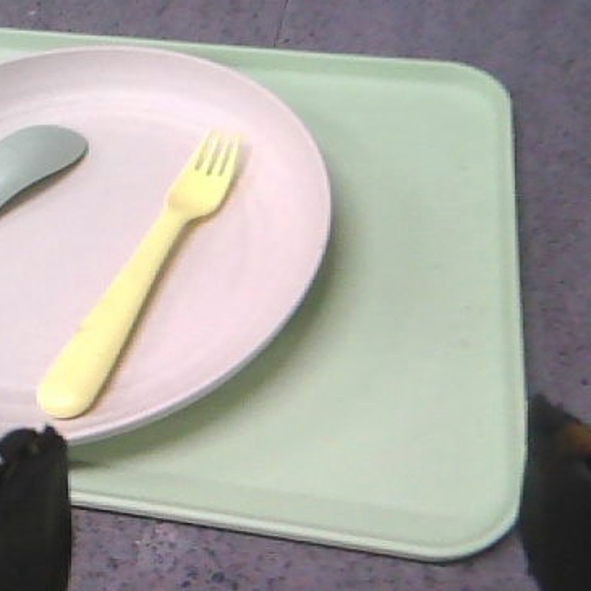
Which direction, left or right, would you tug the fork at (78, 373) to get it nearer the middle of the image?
Right.
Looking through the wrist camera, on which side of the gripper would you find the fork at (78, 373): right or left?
Left.
